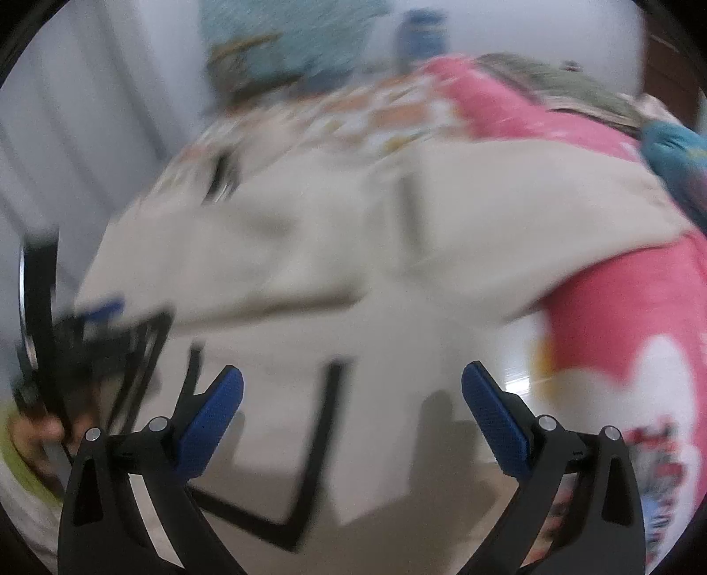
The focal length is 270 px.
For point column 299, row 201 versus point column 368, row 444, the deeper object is point column 299, row 201.
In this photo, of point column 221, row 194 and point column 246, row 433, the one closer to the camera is point column 246, row 433.
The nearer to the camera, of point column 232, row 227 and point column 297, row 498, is point column 297, row 498.
